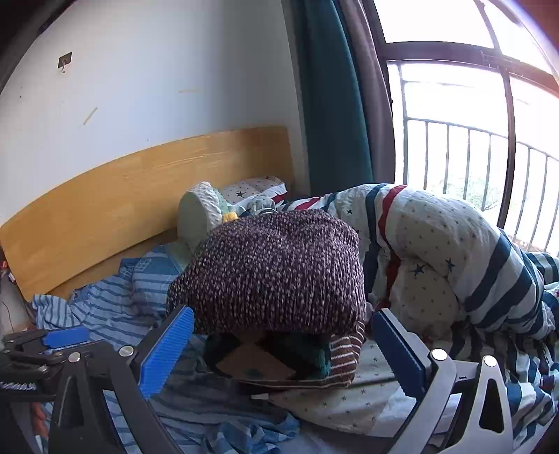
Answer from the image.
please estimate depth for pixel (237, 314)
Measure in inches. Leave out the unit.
8.0
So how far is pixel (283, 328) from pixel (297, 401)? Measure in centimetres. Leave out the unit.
19.3
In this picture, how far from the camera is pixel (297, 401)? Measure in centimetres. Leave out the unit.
27.7
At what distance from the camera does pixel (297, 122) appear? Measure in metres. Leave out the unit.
1.054
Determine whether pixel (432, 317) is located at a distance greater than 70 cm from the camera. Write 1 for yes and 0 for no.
0
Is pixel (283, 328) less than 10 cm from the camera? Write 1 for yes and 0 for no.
0
